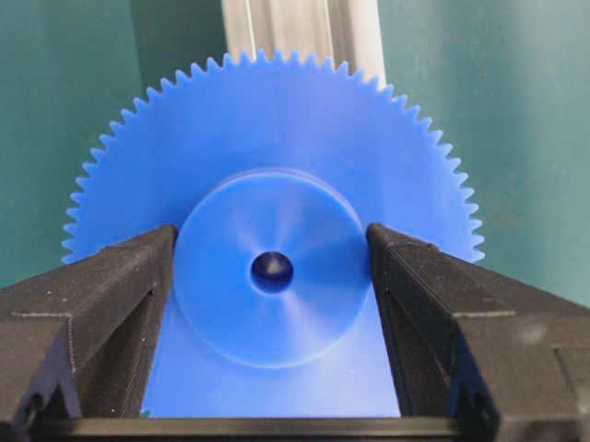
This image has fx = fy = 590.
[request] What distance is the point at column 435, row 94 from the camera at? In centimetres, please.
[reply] Roughly 25.4 centimetres
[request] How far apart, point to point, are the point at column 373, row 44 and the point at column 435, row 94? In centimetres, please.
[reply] Roughly 3.8 centimetres
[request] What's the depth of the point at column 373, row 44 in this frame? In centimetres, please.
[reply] Roughly 23.7 centimetres
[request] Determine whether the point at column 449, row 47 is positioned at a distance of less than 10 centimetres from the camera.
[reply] No
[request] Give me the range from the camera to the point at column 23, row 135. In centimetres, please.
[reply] Roughly 28.2 centimetres
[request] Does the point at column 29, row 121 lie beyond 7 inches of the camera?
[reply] Yes
